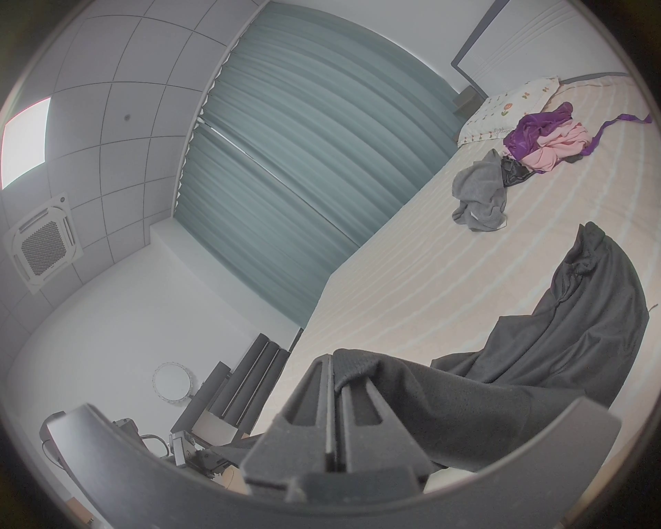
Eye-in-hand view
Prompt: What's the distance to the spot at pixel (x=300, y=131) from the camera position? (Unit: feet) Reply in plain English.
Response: 4.6 feet or so.

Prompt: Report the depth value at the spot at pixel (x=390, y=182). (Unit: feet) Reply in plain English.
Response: The camera is 4.7 feet from the spot at pixel (x=390, y=182).

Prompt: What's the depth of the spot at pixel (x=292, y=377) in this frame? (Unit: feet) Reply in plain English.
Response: Somewhere near 2.4 feet.

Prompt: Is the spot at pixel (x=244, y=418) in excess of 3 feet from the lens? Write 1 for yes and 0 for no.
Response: 1

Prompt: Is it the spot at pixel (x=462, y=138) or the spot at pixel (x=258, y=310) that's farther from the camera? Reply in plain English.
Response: The spot at pixel (x=258, y=310) is further.

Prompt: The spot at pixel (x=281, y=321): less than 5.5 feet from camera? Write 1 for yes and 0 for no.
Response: 0

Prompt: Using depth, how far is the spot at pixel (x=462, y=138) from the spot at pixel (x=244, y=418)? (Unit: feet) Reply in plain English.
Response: It comes to 10.5 feet.

